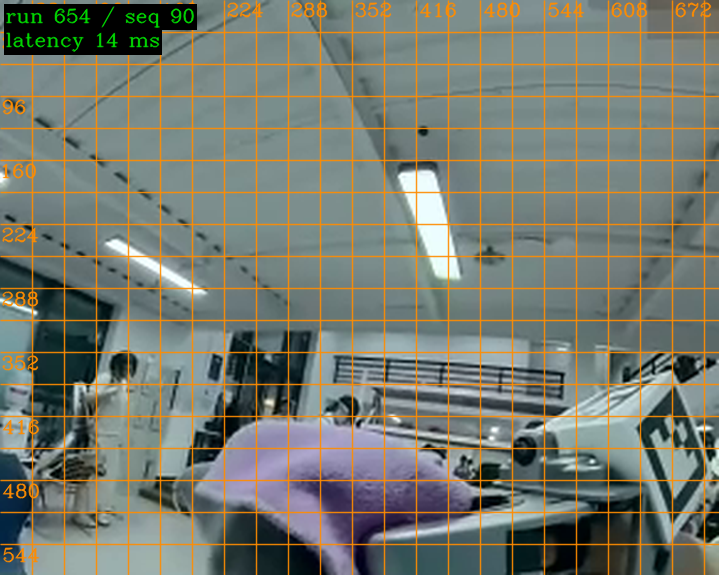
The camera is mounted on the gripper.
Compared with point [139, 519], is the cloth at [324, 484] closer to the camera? Yes
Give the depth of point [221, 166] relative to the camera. About 2.74 meters
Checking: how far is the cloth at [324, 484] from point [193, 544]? About 3.85 meters
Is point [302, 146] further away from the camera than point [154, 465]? No
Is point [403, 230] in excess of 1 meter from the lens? Yes
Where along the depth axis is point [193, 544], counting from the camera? About 2.77 meters
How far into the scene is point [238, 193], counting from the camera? About 3.02 meters
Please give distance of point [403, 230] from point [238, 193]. About 1.33 meters
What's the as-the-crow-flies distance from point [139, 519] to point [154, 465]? About 1.14 meters
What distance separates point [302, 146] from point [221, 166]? About 0.66 meters
